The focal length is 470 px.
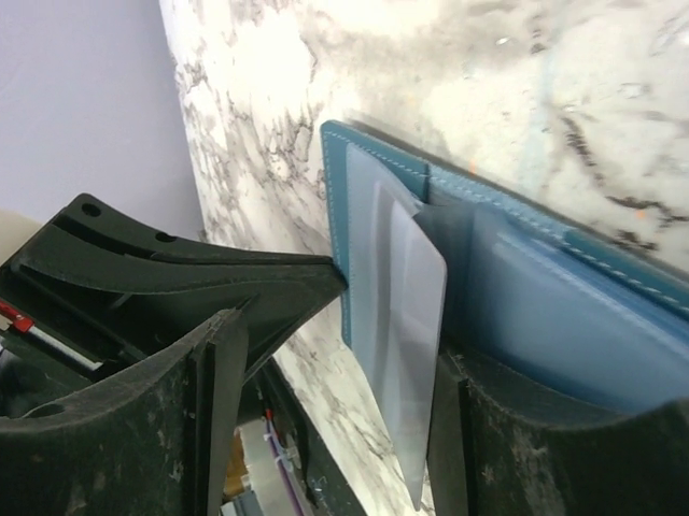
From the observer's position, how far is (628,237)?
0.274ft

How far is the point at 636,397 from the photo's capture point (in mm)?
78

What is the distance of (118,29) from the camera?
52.4cm

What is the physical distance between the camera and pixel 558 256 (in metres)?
0.090

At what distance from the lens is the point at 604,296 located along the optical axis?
8.0 centimetres

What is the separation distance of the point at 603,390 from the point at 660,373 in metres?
0.013

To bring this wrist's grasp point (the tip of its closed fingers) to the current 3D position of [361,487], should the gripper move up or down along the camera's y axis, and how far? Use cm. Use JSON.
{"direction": "down", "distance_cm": 11.6}

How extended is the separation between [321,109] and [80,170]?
494 mm

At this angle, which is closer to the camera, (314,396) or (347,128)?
(347,128)

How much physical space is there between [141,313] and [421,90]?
142 millimetres

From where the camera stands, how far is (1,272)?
16.7 cm

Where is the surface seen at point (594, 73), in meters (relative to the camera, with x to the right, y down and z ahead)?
(0.044, -0.032, 0.082)

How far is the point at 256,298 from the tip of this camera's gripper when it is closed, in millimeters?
54

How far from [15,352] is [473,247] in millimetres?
173

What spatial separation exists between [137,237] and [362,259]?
101 millimetres

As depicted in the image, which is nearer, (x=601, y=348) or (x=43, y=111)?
(x=601, y=348)

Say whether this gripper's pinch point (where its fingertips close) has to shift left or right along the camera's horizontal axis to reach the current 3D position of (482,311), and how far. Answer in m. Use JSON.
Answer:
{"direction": "right", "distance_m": 0.039}

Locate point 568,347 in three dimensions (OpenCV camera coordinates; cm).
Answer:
(4.3, 1.7, 9.0)

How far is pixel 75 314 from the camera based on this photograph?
7.04 inches

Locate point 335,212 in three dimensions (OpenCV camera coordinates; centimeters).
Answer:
(-0.4, -1.7, 17.8)

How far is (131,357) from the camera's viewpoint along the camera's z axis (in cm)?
19.1

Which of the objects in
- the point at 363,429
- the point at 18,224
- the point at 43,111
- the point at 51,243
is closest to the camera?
the point at 51,243

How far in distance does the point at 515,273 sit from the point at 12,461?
8.9 cm

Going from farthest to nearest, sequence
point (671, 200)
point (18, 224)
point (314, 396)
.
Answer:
point (314, 396) → point (18, 224) → point (671, 200)

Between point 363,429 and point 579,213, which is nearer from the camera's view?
point 579,213

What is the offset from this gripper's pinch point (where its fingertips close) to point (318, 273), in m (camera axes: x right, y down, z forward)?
(-0.005, -0.013, 0.042)

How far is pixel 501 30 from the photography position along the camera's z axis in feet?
0.321
